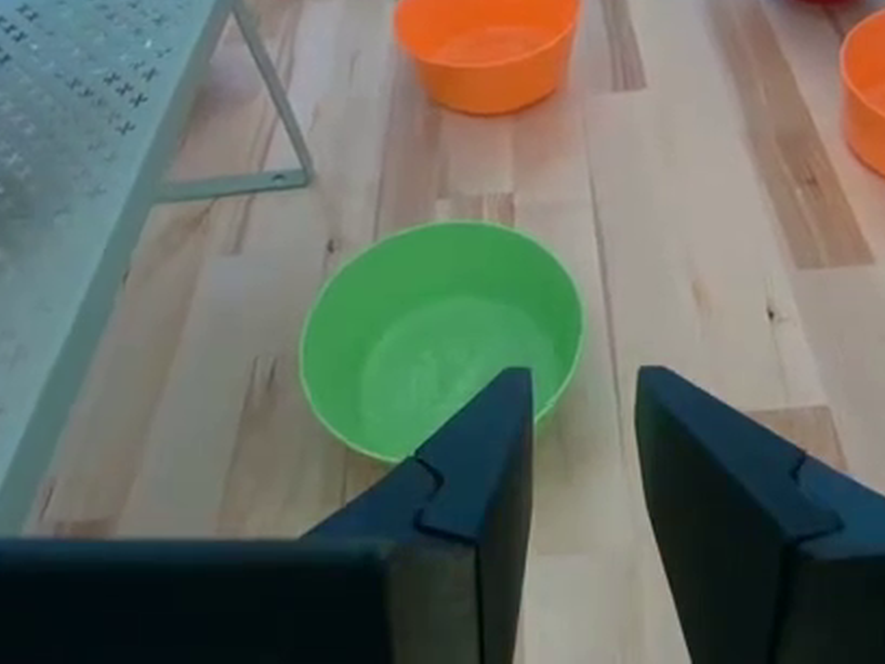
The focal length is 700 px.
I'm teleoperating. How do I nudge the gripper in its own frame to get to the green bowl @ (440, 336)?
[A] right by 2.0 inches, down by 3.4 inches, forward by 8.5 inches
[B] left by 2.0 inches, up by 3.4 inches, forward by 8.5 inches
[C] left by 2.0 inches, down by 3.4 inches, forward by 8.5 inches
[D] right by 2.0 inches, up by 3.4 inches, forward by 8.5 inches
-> C
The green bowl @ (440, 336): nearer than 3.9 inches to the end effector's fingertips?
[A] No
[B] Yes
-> A
